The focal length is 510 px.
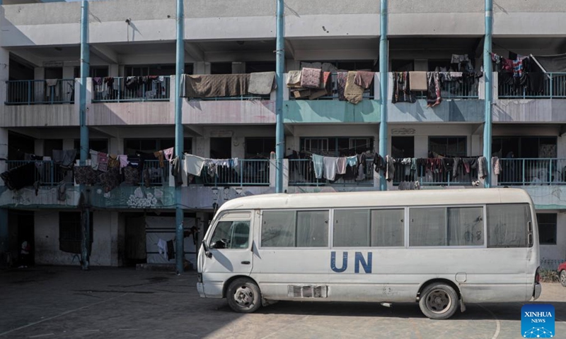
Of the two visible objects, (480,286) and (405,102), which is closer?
(480,286)

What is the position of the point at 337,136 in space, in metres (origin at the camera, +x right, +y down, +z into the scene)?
(2.22, -1.33, 20.67)

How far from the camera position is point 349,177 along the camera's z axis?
747 inches

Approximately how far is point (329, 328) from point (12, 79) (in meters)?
19.6

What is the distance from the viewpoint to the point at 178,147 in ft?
63.7

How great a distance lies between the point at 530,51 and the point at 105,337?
18.6 meters

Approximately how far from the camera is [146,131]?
71.5 feet

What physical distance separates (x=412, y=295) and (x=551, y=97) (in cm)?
1150

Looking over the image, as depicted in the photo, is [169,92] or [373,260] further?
[169,92]

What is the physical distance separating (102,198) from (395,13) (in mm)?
13090

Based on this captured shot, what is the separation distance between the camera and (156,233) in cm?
2188

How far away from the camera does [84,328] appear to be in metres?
10.0

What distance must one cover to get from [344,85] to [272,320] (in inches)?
419

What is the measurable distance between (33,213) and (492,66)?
20028 millimetres

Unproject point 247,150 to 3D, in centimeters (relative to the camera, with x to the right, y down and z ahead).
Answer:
(-149, -78, 2130)

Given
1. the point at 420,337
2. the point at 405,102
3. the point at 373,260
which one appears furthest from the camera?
the point at 405,102

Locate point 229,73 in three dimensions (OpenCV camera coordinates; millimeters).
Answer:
(-2206, -3958, 21125)

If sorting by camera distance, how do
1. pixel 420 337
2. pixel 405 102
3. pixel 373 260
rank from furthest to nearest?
pixel 405 102, pixel 373 260, pixel 420 337

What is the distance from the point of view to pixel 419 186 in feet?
59.8

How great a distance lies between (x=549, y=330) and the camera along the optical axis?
6.45 meters

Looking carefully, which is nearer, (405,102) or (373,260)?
(373,260)

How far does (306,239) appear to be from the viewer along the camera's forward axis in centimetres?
1126

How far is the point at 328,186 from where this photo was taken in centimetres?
1898
